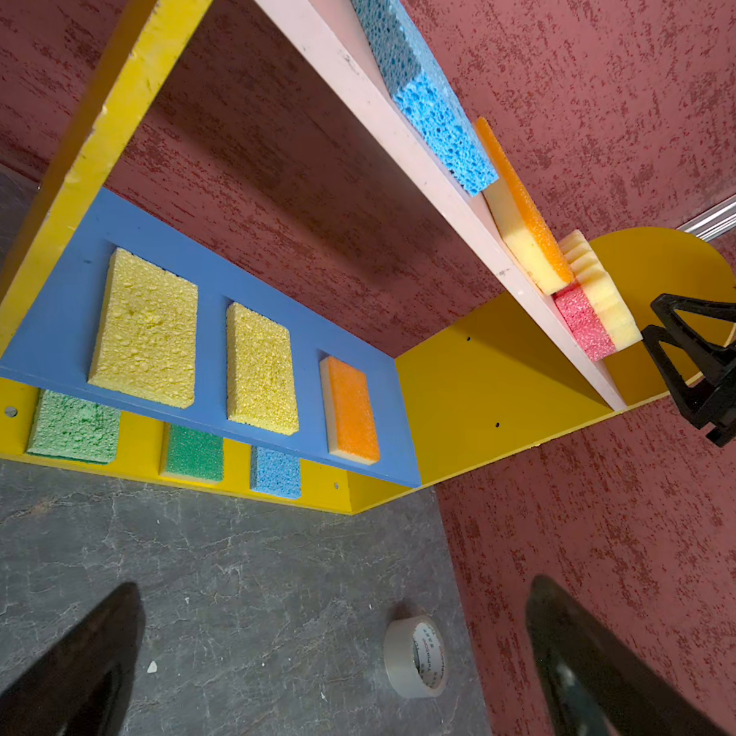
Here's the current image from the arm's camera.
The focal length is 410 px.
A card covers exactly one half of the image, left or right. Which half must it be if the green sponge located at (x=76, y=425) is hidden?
left
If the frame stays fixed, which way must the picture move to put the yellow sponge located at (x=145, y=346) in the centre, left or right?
right
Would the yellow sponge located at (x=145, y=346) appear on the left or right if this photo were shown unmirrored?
left
